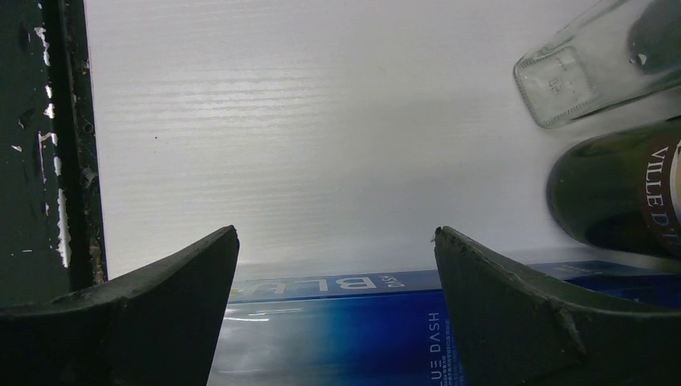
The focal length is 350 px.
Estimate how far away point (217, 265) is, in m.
0.123
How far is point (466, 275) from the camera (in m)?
0.113
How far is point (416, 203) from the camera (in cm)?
22.8
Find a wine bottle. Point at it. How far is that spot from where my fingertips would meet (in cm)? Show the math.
Where the fingertips would meet: pixel (335, 233), depth ≈ 15.0 cm
Wine bottle: pixel (613, 189), depth ≈ 18.0 cm
Ahead = object depth − fingertip depth = 18.0 − 15.0 = 3.0 cm
Right of the fingertips ≈ 14.6 cm
Down from the fingertips ≈ -1.9 cm
Straight-line distance = √(ahead² + right² + down²) = √(3.0² + 14.6² + (-1.9)²) = 15.0 cm
